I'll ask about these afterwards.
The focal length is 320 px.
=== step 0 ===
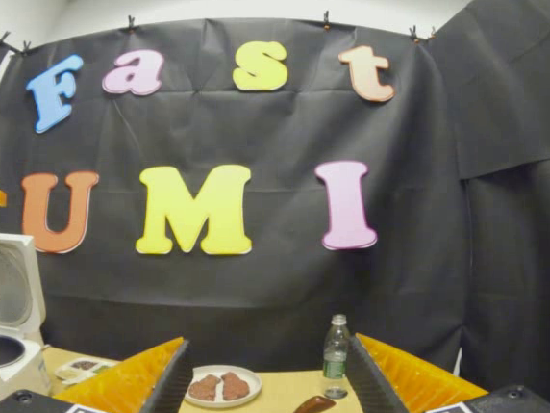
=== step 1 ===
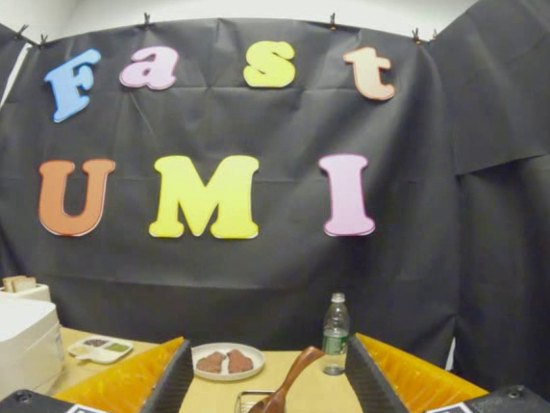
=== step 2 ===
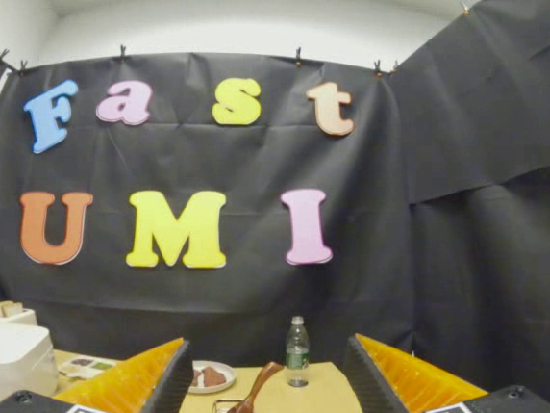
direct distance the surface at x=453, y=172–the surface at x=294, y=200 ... 605 millimetres
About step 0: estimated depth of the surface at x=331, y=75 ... 1042 millimetres
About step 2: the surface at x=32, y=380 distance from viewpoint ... 361 millimetres
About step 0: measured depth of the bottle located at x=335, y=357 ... 584 millimetres
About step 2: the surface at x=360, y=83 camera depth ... 1356 millimetres
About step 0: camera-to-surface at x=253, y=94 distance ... 1007 millimetres
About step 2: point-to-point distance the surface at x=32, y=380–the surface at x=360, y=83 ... 1701 millimetres
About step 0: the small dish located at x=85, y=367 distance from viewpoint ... 608 millimetres
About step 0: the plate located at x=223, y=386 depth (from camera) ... 599 millimetres
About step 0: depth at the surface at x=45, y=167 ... 863 millimetres
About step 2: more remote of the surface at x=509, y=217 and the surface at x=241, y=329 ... the surface at x=241, y=329
